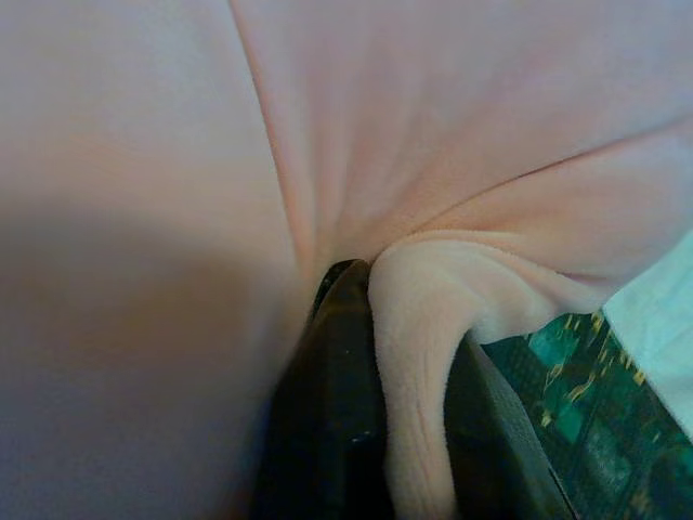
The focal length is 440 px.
> Report the depth value at point (582,145). (Unit: mm) Digits only.
85
> Point (586,167) and point (246,269): distance, in mm? Digits only.
67
> From this vantage point, how far off is point (246,269), in mm? Digits only.
68
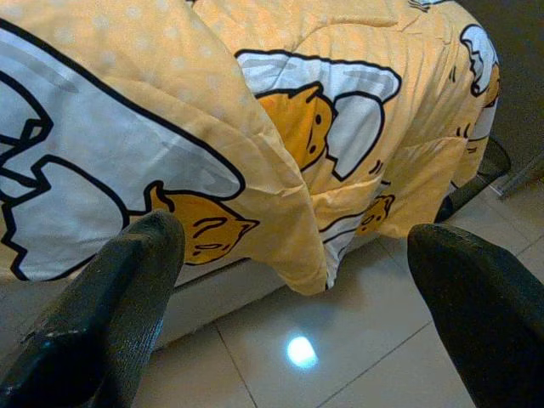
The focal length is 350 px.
> Report the depth value at point (144,249). (Unit: mm) Digits only.
76
> Point (337,99) and point (194,36): distance, in mm? Digits only.
200
> From this vantage point, how far off is point (303,62), in mm? Digits only.
401
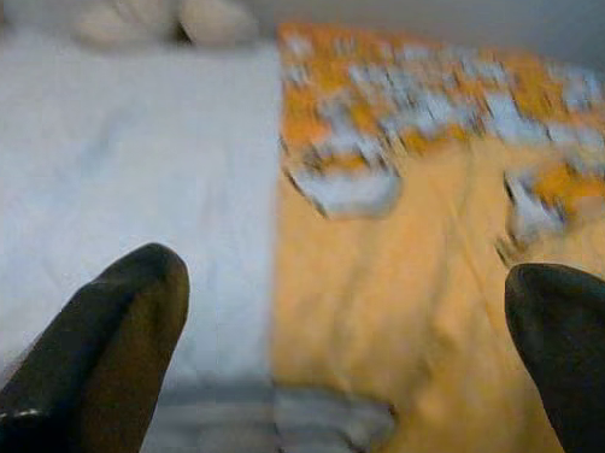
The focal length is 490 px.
> Report the depth value at point (347,435). (Unit: mm) Digits only.
413
> Point (347,435) and point (312,346): distance, in mm? Digits only.
82
> From this vantage point, how far off is point (312,346), in mm? Digits only.
412
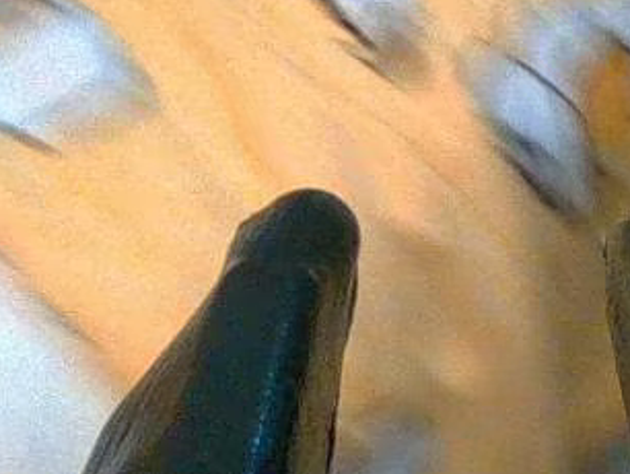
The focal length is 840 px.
> Report the depth value at point (256,400). (Unit: mm) Digits only.
65
> Point (437,62) and point (256,400): distance, in mm? Digits only.
466
> From this vantage point, how far off is point (71,264), in mm? Digits only.
349
